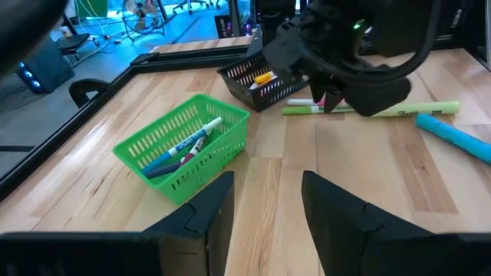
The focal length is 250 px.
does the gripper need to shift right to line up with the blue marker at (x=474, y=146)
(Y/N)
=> Y
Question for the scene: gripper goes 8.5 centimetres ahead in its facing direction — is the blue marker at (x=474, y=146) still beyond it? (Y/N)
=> Y
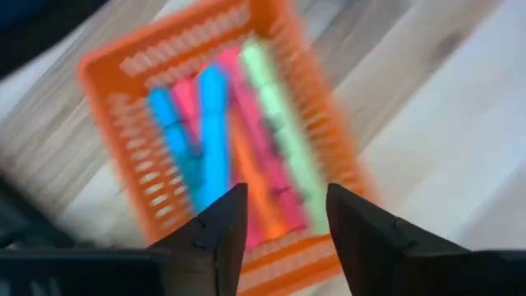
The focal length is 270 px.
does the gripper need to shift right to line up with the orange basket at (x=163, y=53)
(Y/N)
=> N
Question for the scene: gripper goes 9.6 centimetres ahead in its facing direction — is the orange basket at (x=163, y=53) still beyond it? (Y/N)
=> N
